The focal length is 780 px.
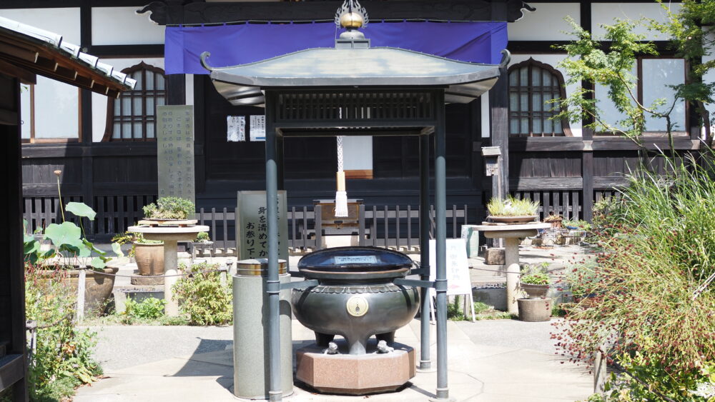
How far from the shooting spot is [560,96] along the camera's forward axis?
17.4 meters

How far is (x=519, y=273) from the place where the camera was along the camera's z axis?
1084cm

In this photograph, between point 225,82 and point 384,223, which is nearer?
point 225,82

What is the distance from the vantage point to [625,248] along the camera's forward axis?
655 centimetres

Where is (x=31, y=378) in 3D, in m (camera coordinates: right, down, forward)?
(-2.67, 1.46, 6.40)

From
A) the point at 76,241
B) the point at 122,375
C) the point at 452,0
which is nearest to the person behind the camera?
the point at 122,375

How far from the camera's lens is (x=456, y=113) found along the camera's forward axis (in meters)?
17.7

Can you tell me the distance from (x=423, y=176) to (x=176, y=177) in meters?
8.99

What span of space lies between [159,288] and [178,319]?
1.17 meters

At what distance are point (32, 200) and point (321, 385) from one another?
42.3ft

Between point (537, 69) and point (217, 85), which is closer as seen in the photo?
point (217, 85)

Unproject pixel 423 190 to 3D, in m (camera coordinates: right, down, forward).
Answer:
(0.68, -0.11, 8.05)

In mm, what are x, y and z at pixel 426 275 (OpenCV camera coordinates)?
(707, 762, 7996)

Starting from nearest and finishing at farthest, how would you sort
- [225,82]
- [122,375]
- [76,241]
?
[225,82] → [122,375] → [76,241]

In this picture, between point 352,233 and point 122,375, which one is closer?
point 122,375

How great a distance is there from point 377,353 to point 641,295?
241 cm

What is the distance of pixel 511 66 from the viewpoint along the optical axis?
1727 centimetres

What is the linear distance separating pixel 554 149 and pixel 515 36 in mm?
2641

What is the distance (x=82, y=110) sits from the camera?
56.6 feet

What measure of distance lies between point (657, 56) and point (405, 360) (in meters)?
13.1

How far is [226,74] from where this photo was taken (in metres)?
6.36

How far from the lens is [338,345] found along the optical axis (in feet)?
24.0

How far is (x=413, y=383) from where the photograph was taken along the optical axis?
7.23 meters
